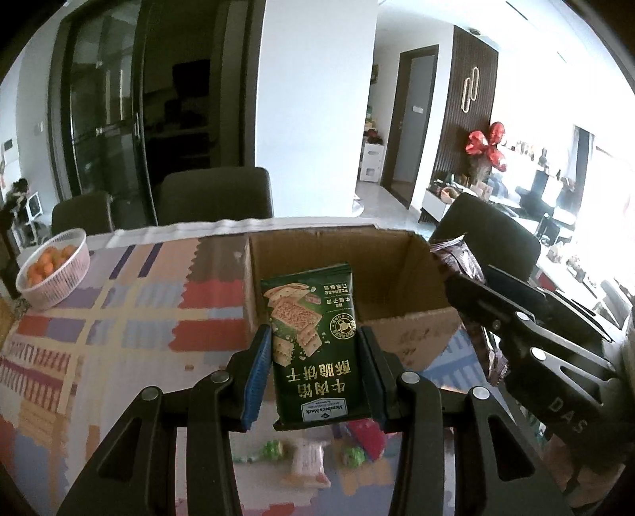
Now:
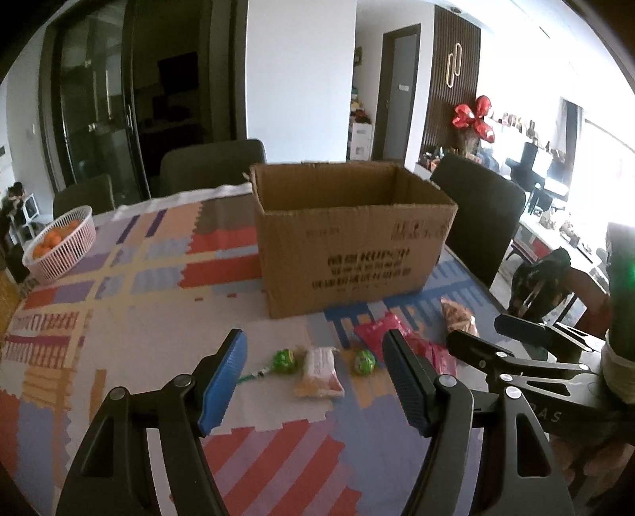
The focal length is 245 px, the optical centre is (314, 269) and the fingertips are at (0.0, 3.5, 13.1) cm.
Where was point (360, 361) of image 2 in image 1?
[349, 458]
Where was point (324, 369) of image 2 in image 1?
[312, 467]
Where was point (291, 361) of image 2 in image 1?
[280, 453]
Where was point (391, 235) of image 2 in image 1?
[398, 340]
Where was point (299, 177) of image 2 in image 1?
[300, 248]
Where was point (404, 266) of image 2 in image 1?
[408, 360]
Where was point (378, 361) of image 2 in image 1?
[367, 456]
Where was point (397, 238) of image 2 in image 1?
[404, 342]
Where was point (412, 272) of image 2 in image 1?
[416, 362]
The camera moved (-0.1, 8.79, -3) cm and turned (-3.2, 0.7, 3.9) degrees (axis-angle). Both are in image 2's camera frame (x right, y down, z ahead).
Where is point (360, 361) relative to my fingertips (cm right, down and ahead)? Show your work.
Match in image 1: (349, 458)
Lens distortion: too large to triangulate
Estimated depth ≈ 24.1 cm
Right of the camera ≈ 4.8 cm
Down from the camera ≈ 9.6 cm
Offset = (right, down, depth) − fingertips = (4.8, 9.6, 24.1) − (0.0, 3.5, 13.1) = (4.8, 6.1, 11.0) cm
Is that point where the fingertips would close? no
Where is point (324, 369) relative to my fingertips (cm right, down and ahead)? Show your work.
Match in image 1: (312, 467)
Lens distortion: too large to triangulate
Estimated depth ≈ 22.7 cm
Right of the camera ≈ 1.0 cm
Down from the camera ≈ 9.8 cm
Offset = (right, down, depth) − fingertips = (1.0, 9.8, 22.7) − (0.0, 3.5, 13.1) = (1.0, 6.3, 9.6) cm
Is that point where the fingertips would close? no
